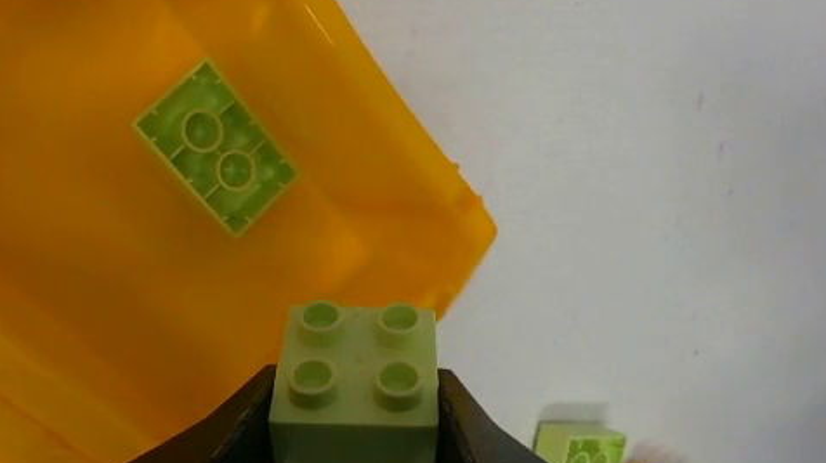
From this camera angle, which side of the light green brick at column 356, row 392 should you search to find the loose green brick at column 582, row 455: left or right?
right
If the photo is rotated 180 degrees, on which side of the light green brick at column 356, row 392 does the loose green brick at column 582, row 455 appear, left or right?
left
If you set aside whichever of the light green brick at column 356, row 392 and the loose green brick at column 582, row 455 is farther from the camera, is the light green brick at column 356, row 392 what remains?
yes
